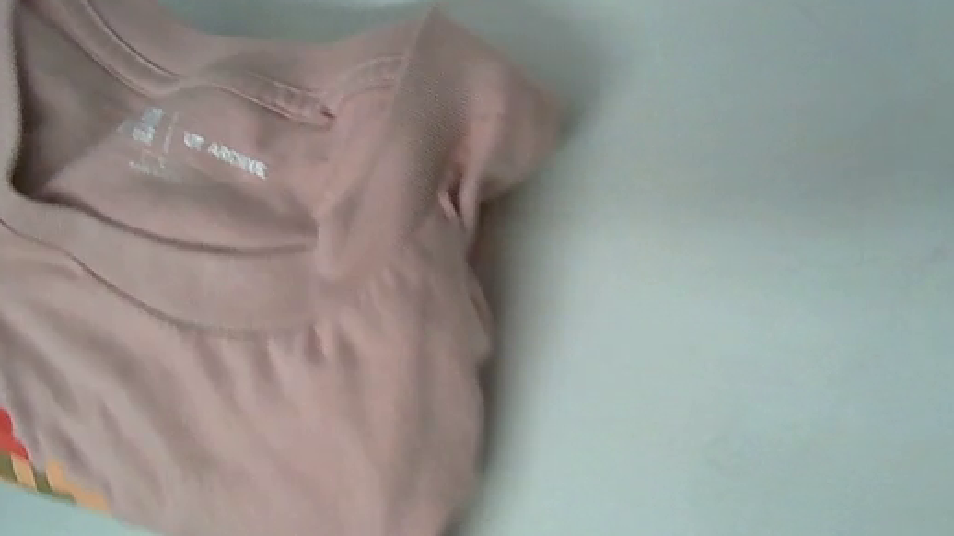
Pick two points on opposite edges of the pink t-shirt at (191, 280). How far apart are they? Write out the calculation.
Real size ≈ 15.3 cm
Edges: (127, 520), (256, 41)
Size in pixels = √((256 - 127)² + (520 - 41)²) = 496 px
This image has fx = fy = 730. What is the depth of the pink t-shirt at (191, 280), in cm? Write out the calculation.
Depth = focal length × real size / size in pixels = 730 × 15.3 / 496 = 22.5 cm
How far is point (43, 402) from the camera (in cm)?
22.5
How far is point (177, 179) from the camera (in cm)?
20.9
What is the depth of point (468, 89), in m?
0.189
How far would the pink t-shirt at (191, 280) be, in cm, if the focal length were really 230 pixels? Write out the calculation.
Depth = focal length × real size / size in pixels = 230 × 15.3 / 496 = 7.1 cm
